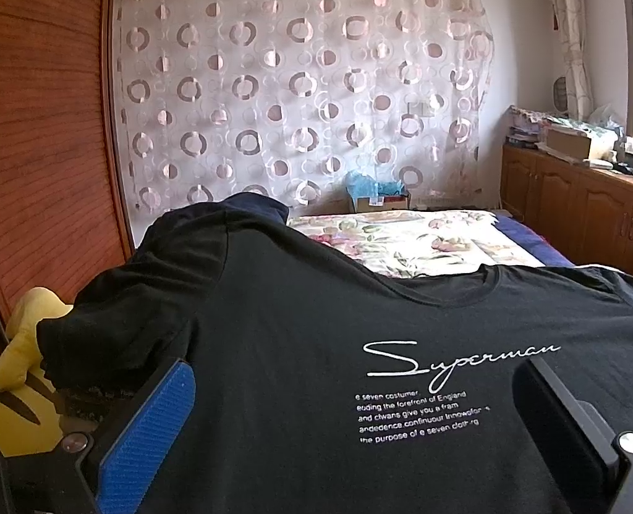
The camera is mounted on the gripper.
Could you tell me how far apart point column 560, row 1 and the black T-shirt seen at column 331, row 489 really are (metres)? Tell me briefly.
They're about 2.50 m apart.
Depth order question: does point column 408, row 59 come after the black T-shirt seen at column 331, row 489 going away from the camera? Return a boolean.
true
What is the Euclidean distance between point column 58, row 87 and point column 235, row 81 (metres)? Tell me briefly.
They're about 1.23 m apart.
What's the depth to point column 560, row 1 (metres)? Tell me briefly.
Approximately 1.51 m.
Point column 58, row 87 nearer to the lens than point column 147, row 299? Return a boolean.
false
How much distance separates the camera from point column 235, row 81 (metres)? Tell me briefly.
The depth is 1.86 m.
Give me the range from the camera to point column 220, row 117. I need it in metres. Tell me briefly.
Maybe 1.93 m.
